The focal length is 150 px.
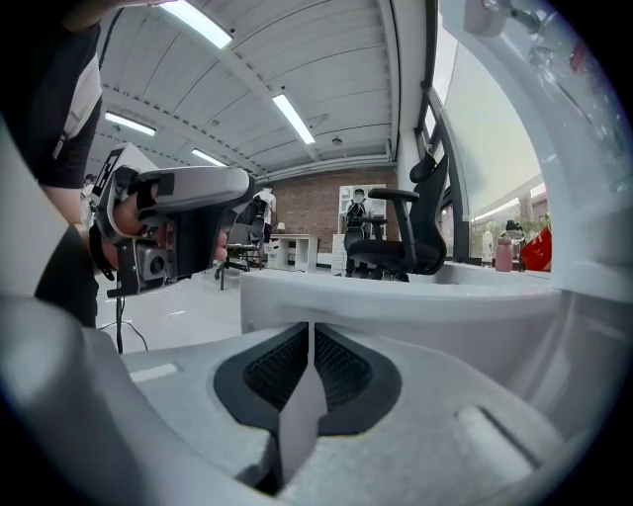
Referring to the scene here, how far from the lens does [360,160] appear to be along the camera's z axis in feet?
9.828

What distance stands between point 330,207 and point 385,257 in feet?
10.182

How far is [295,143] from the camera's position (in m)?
2.998

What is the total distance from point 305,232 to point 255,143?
2.531 metres

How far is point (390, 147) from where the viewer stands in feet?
8.728

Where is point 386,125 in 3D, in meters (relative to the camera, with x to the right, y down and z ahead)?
(1.346, -2.358, 2.144)

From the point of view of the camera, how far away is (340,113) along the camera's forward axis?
2047 millimetres

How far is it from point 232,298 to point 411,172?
5.655 ft

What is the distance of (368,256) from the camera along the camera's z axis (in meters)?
0.729

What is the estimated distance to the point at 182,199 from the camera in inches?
3.30

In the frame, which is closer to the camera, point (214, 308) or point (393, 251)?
point (393, 251)

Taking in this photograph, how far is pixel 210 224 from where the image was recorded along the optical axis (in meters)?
0.125

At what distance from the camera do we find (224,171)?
92 millimetres

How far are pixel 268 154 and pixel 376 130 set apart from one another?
2652 millimetres

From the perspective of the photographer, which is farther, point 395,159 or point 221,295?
point 395,159

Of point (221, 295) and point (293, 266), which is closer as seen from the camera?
point (221, 295)

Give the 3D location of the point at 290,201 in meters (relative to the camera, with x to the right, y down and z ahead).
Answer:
(-0.679, -1.405, 4.071)

